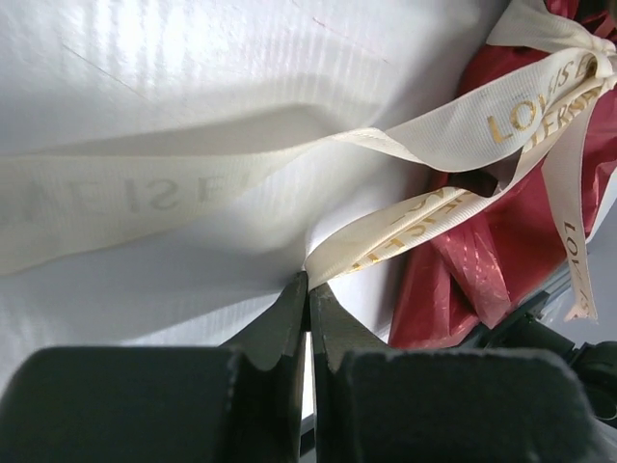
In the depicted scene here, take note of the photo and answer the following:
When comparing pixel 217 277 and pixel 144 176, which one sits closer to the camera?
pixel 144 176

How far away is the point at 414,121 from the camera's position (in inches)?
4.86

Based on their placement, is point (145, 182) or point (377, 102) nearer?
point (145, 182)

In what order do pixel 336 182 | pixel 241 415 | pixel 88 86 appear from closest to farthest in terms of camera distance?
pixel 241 415
pixel 88 86
pixel 336 182

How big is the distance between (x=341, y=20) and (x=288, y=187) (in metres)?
0.050

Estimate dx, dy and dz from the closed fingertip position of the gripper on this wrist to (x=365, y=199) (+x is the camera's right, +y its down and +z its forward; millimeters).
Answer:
(26, -34, 2)

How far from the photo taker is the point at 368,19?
10.7 centimetres

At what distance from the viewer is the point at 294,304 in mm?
108

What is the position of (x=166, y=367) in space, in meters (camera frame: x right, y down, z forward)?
(-0.012, 0.011, 0.033)

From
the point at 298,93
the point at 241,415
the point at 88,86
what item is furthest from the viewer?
the point at 298,93

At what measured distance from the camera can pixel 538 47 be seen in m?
0.134

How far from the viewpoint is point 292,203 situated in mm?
127

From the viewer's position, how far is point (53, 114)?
0.077 m

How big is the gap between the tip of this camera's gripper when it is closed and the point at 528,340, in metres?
0.395

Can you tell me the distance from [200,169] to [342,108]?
0.049 metres

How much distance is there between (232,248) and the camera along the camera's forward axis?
0.122 meters

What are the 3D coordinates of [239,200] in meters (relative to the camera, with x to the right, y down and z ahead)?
(-0.019, -0.012, 0.115)

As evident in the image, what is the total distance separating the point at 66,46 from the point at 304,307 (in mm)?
83

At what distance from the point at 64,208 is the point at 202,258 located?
0.134 ft

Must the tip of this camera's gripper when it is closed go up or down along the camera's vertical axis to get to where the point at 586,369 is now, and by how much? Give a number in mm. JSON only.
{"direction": "down", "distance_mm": 123}

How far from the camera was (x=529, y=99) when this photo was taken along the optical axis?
0.408ft

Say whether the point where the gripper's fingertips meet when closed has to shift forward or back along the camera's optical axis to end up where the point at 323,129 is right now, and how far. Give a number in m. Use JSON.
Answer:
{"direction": "back", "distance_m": 0.030}

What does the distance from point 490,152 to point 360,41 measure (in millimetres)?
59

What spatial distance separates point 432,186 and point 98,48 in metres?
0.136

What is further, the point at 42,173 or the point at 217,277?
the point at 217,277

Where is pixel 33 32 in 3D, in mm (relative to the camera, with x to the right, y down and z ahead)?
(-48, -38, 68)

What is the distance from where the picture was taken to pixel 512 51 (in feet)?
0.456
